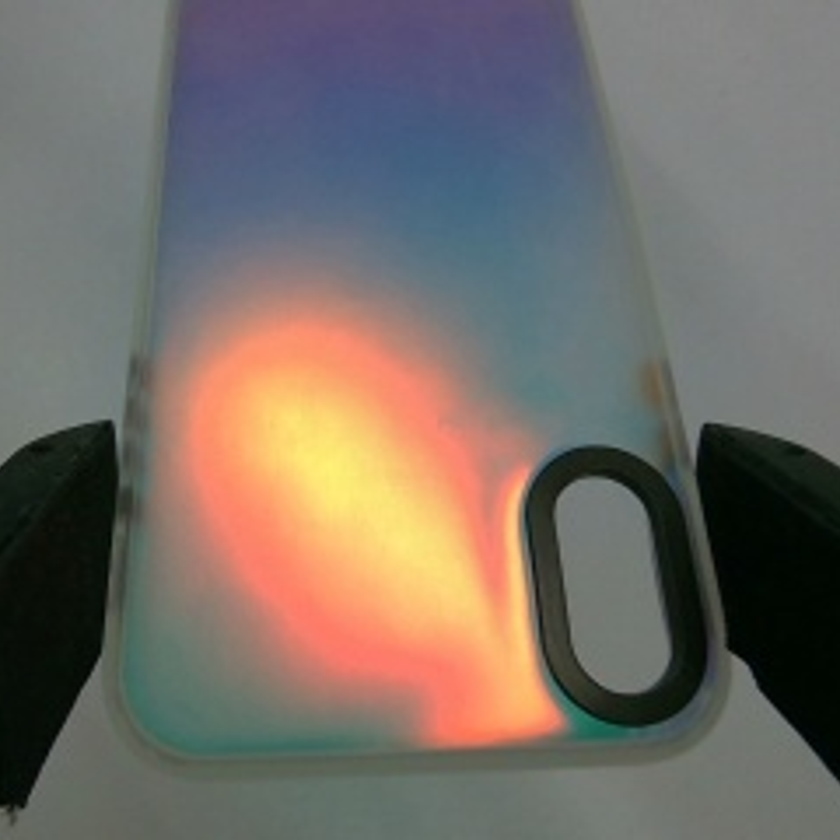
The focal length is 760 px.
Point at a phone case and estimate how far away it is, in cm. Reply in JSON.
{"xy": [397, 358], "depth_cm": 9.0}
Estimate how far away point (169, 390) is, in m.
0.090
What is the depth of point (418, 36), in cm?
11.7
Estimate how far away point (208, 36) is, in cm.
12.0
